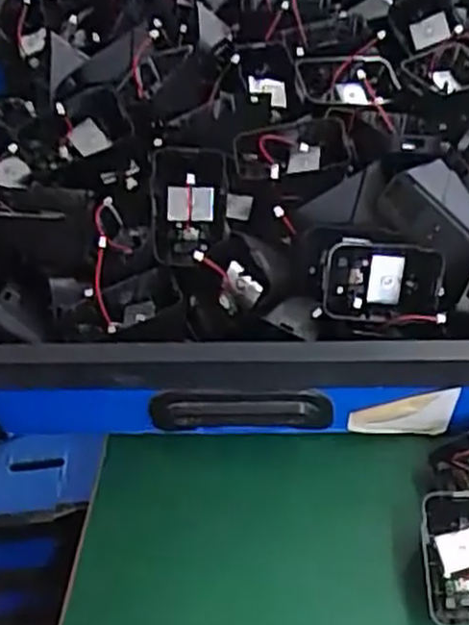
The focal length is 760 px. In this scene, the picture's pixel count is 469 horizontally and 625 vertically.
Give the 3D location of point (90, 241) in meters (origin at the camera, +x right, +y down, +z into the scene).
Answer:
(-0.082, -0.039, 0.464)

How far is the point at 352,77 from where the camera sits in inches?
21.42

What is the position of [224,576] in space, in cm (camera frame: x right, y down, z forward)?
(-0.6, 15.0, 41.8)

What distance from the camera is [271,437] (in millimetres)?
463

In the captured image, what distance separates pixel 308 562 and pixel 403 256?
182 mm

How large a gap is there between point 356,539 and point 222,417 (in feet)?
0.343

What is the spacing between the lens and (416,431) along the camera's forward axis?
1.471 ft

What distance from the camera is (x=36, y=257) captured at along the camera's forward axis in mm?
467

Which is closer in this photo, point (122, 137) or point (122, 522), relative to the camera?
point (122, 522)

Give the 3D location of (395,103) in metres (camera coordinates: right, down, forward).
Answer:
(0.111, -0.140, 0.538)

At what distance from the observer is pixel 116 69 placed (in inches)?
22.00

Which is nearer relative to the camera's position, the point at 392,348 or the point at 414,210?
the point at 392,348

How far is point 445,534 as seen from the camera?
0.384 meters

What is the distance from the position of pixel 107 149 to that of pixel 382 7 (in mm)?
270

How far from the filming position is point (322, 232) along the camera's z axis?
45.5cm

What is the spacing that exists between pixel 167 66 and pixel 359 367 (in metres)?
0.275

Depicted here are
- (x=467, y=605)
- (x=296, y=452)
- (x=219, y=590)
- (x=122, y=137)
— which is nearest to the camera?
(x=467, y=605)

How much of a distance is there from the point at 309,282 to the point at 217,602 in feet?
0.637

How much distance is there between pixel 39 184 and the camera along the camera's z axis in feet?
1.676

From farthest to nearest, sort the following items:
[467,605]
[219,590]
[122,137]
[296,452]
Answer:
[122,137] → [296,452] → [219,590] → [467,605]

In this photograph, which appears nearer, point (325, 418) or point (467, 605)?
point (467, 605)

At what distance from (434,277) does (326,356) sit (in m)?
0.082

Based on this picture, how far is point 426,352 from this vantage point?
0.402 meters
